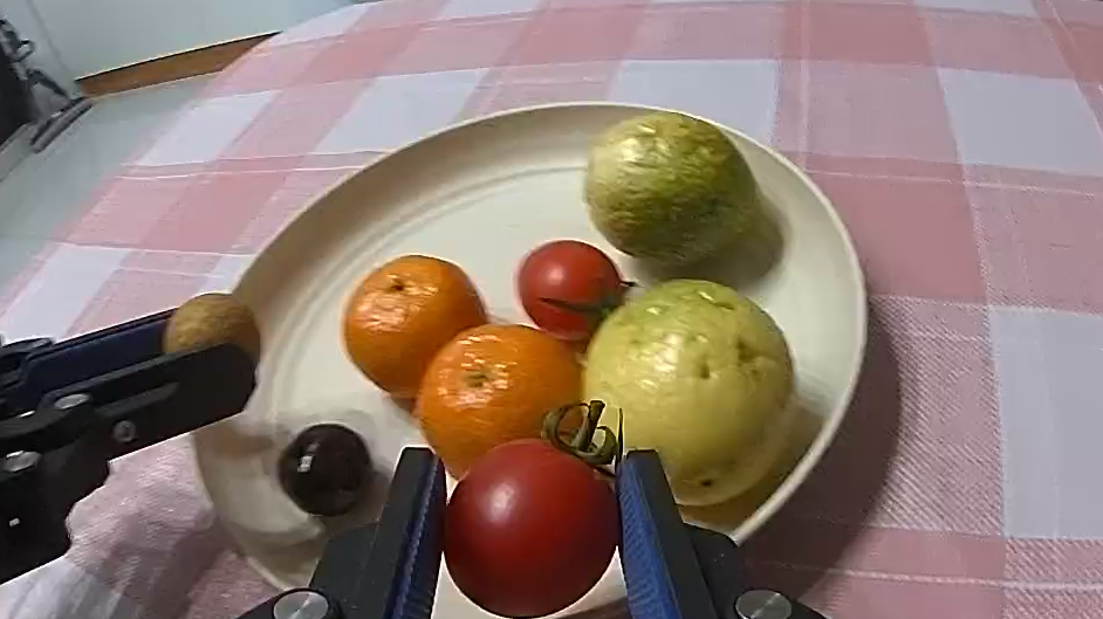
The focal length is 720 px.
Input: With columns numbered from the left edge, is the column shift that would bring the small dark fruit at (326,466) to the centre positive or negative?
a. negative
b. positive
Output: b
Input: If this photo were cropped to just its left half, would most of the brown round fruit at (211,327) survive the crop?
a. no
b. yes
Output: b
Input: After rotating the image a quarter turn to the left, would the brown round fruit at (211,327) sit below or above the red tomato at (571,280)?
a. below
b. above
Output: a
Input: Swiping on a touchscreen showing this image from the red tomato at (571,280) straight over to the small dark fruit at (326,466), would the swipe go left or right?
a. left
b. right
Output: a
